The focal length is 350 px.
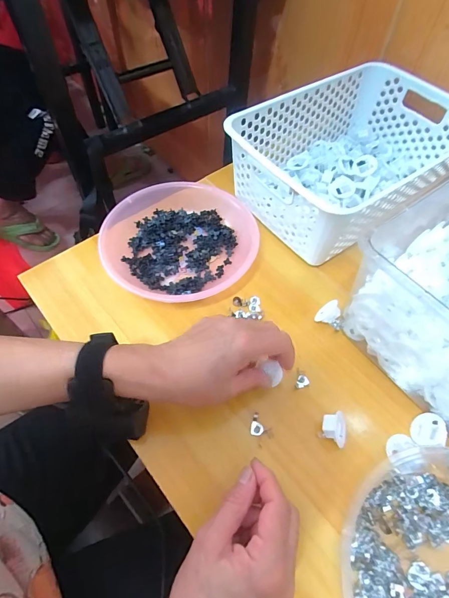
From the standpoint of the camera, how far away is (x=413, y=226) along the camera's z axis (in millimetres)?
404

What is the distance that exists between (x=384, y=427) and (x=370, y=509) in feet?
0.265

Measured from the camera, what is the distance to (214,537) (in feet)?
0.819

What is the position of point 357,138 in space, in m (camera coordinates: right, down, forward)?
(0.216, -0.261, 0.563)

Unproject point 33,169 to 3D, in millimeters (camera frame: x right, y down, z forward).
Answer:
(-429, -291, 778)

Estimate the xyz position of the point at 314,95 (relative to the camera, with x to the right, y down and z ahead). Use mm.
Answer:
(129, -291, 494)

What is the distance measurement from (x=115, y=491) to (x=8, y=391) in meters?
0.267

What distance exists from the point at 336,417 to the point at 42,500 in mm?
388

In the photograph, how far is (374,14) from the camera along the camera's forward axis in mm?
535

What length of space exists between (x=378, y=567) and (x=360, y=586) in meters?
0.021

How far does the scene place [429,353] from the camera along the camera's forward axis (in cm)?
32.8

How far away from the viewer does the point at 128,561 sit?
0.408 m

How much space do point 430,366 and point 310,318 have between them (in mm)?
130

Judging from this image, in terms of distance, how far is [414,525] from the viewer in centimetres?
30.0

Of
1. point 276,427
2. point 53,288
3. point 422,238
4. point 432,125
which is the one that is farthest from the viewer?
point 432,125

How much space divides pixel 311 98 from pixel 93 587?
2.240 feet

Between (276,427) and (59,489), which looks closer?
(276,427)

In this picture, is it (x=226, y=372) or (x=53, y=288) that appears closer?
(x=226, y=372)

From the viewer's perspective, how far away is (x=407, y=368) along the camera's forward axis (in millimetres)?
343

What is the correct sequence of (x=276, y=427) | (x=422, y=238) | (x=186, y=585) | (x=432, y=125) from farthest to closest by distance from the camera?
1. (x=432, y=125)
2. (x=422, y=238)
3. (x=276, y=427)
4. (x=186, y=585)

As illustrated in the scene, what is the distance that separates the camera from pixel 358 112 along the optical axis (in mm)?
570

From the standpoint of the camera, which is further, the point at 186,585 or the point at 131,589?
the point at 131,589

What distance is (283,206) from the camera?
0.412 meters
